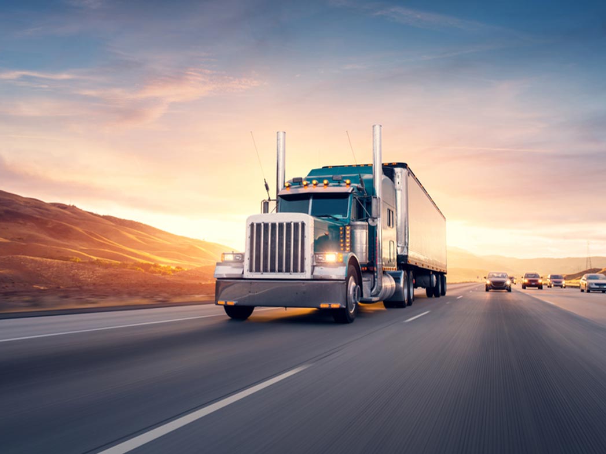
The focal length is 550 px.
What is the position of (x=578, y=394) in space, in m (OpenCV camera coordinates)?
(3.04, 1.84, 6.03)

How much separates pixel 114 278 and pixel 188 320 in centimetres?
2705

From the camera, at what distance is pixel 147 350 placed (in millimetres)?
8879

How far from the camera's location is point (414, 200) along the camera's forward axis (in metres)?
21.6

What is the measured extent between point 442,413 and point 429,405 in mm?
319

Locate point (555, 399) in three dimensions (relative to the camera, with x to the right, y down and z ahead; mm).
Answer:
(2659, 1813, 5761)

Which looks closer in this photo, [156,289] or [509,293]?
[156,289]

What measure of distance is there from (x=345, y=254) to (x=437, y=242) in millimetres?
17827

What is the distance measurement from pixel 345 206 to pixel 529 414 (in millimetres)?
10542

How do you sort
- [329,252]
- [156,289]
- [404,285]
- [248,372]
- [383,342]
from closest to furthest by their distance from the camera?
[248,372]
[383,342]
[329,252]
[404,285]
[156,289]

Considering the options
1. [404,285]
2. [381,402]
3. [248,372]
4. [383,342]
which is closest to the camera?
[381,402]

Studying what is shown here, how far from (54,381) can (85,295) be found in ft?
63.4

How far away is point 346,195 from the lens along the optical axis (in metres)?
15.4

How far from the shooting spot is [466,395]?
233 inches

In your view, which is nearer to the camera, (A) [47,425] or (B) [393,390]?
(A) [47,425]

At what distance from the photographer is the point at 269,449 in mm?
4066

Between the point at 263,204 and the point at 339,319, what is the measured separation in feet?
14.7

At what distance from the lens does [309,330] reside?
12086 mm

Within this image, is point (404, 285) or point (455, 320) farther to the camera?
point (404, 285)

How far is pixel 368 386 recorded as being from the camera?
6330mm

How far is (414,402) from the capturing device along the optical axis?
5.57 metres

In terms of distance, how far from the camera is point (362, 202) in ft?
51.7

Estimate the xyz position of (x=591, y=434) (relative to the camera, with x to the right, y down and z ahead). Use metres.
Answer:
(2.37, 1.71, 4.50)
